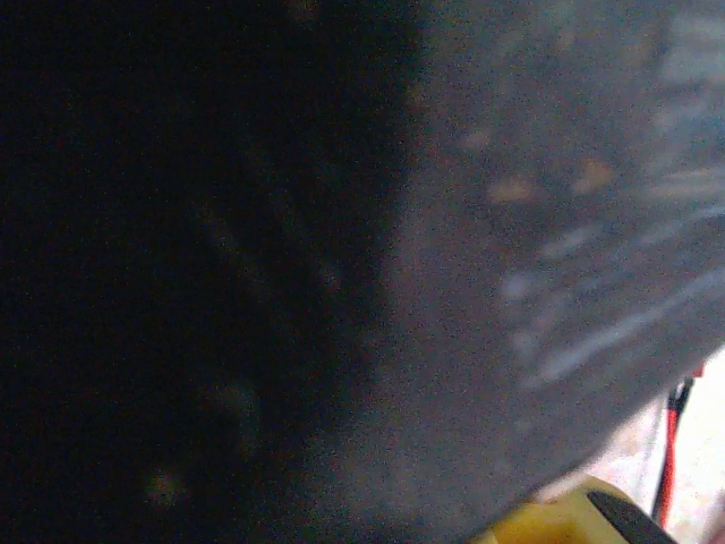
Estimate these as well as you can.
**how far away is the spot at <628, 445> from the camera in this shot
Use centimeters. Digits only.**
22.5

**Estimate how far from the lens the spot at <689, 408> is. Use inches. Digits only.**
10.3

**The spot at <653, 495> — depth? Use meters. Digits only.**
0.253

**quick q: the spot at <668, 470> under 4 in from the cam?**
No.

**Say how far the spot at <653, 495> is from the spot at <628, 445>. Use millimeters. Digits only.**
58

